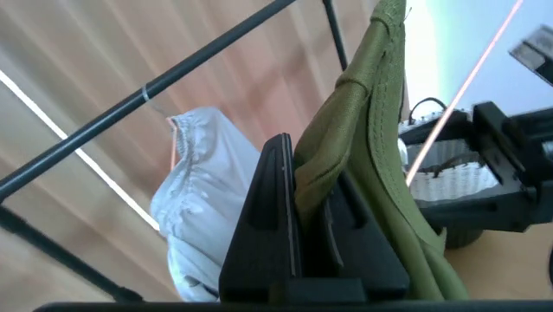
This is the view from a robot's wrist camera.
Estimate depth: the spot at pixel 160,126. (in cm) 73.1cm.
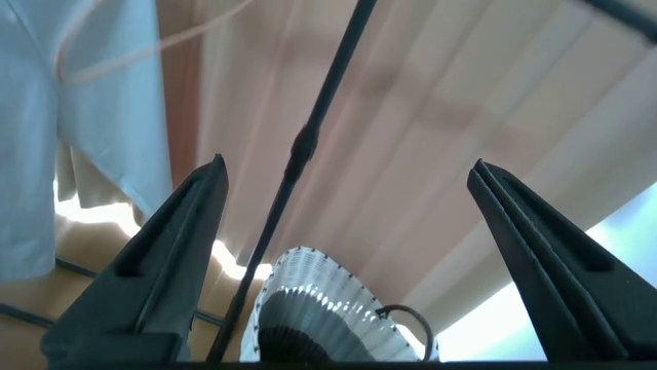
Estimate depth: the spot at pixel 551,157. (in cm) 78.6cm.
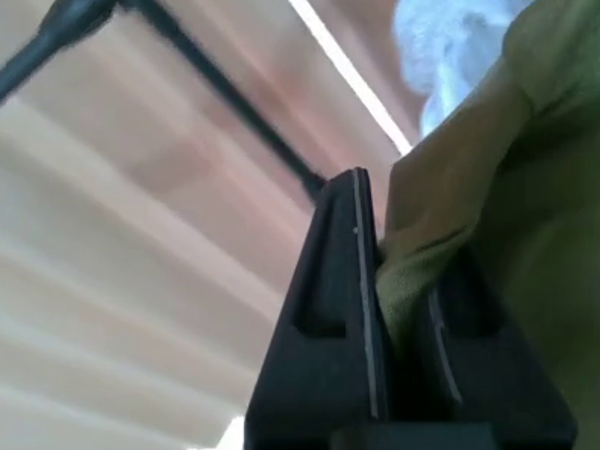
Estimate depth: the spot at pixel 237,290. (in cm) 98.1cm.
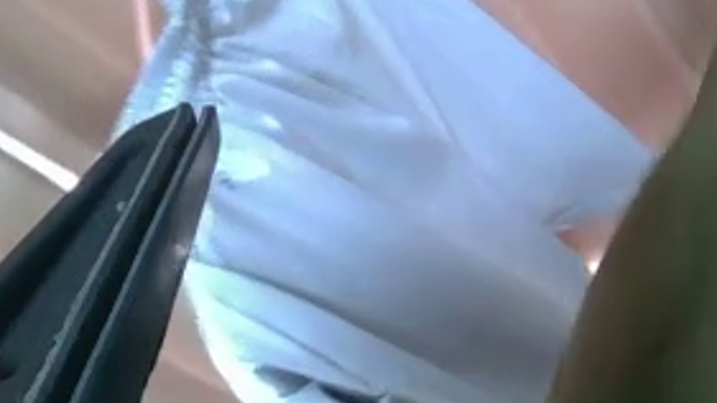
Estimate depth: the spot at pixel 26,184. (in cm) 73.7cm.
